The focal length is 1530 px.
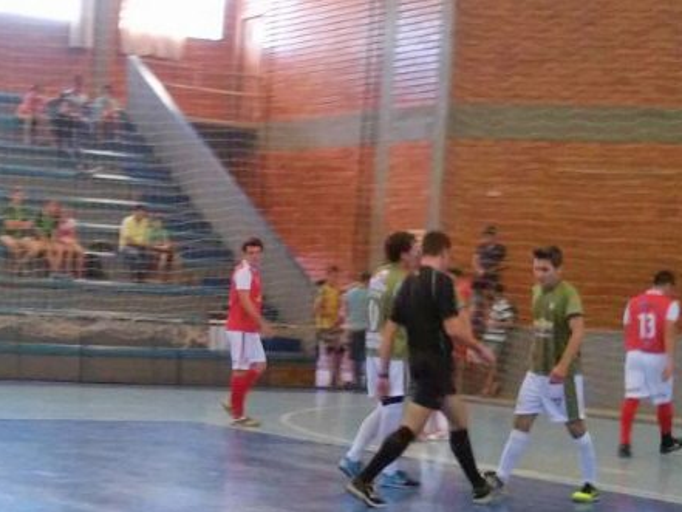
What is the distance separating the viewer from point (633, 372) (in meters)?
16.5

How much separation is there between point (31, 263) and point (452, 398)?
14.6 m

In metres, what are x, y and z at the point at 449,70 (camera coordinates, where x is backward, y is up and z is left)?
(-25.72, 3.11, -1.80)

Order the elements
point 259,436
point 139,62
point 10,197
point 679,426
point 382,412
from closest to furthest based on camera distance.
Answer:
point 382,412
point 259,436
point 679,426
point 10,197
point 139,62

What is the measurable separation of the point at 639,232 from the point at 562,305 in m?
11.7

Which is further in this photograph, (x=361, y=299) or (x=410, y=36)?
(x=410, y=36)

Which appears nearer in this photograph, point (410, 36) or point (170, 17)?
point (410, 36)

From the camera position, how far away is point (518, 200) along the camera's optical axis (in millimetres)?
24786

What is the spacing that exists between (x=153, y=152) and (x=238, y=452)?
645 inches

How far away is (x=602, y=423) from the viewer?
838 inches

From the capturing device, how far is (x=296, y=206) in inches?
1161

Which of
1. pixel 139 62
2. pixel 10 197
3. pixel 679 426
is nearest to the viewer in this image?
pixel 679 426

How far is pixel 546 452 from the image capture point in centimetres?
1561

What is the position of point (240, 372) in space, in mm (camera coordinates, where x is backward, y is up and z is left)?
(-16753, -1276, 1109)

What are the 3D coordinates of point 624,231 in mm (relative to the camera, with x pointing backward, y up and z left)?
(-23856, 382, -4345)

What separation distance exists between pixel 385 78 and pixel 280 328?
5291 mm

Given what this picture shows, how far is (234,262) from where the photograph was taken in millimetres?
27075

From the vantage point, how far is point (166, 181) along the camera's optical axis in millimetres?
28493

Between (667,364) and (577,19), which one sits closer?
(667,364)

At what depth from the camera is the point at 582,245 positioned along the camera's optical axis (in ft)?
79.3

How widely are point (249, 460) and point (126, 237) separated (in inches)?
511

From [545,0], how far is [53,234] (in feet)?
29.0

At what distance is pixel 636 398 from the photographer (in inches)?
643
